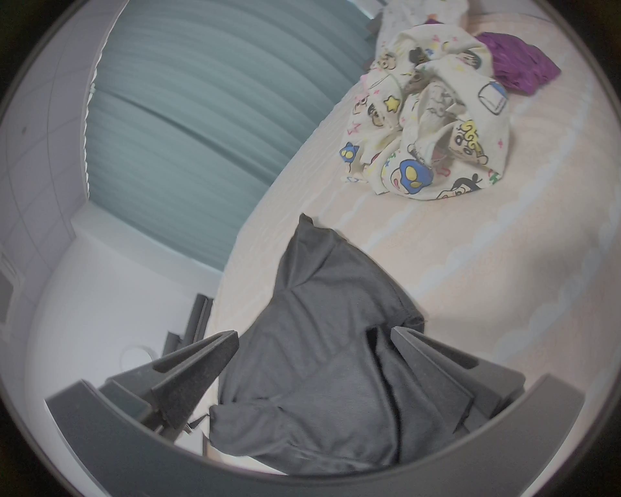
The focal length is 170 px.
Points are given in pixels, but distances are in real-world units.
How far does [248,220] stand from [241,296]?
872mm

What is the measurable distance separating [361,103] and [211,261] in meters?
2.64

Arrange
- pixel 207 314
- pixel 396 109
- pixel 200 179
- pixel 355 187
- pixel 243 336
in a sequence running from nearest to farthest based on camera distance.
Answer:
pixel 396 109 < pixel 355 187 < pixel 243 336 < pixel 200 179 < pixel 207 314

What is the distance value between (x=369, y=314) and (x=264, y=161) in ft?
5.12

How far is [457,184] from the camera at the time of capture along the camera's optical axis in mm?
126

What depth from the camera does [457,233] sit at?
0.12 meters

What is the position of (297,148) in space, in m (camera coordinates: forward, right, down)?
(1.322, -0.111, -0.871)

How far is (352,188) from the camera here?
27.7cm

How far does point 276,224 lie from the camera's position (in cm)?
55.6

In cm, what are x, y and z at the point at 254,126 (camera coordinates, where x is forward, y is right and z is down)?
(115.5, -46.4, -100.7)

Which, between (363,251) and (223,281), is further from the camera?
(223,281)

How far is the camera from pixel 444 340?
0.308ft

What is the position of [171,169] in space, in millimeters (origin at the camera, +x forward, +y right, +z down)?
(1277, -1390, -787)

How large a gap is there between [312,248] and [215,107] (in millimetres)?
1550

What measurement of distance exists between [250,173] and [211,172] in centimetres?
39.3

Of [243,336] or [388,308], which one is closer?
[388,308]

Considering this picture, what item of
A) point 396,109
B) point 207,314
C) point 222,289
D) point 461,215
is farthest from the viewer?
point 207,314

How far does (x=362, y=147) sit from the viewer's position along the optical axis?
0.690ft

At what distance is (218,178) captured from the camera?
56.43 inches

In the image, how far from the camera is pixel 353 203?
258 mm

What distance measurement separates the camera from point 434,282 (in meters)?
0.12

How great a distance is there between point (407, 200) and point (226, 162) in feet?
5.34

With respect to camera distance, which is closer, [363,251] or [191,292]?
[363,251]
